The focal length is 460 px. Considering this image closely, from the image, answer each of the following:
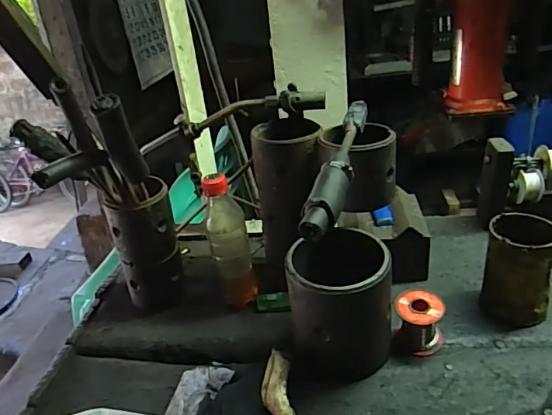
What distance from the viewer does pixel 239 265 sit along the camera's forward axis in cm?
60.6

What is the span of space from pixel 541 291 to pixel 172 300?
18.52 inches

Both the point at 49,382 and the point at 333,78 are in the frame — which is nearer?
the point at 49,382

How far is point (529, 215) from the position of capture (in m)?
0.545

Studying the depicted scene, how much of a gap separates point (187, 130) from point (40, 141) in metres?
0.199

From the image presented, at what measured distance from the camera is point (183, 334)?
0.616 meters

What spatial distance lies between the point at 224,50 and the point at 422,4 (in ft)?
5.929

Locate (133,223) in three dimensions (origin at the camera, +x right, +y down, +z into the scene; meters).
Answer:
(-0.176, 0.020, 0.575)

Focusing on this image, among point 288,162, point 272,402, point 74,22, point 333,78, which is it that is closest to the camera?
point 272,402

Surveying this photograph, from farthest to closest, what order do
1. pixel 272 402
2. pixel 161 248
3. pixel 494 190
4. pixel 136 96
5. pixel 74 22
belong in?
1. pixel 136 96
2. pixel 74 22
3. pixel 494 190
4. pixel 161 248
5. pixel 272 402

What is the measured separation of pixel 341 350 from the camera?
0.489 m

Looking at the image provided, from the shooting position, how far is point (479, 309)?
586mm

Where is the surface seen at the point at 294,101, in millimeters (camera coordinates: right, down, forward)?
(24, -136, 587)

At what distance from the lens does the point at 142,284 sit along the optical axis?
2.056 ft

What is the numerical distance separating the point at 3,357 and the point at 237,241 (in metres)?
2.341

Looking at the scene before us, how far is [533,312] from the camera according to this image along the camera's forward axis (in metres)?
0.546

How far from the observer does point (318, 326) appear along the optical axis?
481mm

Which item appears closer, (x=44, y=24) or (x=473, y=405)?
(x=473, y=405)

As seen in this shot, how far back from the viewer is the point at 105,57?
200.2 centimetres

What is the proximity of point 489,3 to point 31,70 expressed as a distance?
2.693 ft

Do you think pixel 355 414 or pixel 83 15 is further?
pixel 83 15

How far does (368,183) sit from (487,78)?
568 millimetres

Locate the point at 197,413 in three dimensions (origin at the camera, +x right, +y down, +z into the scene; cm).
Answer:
(-8.3, 21.8, 49.7)
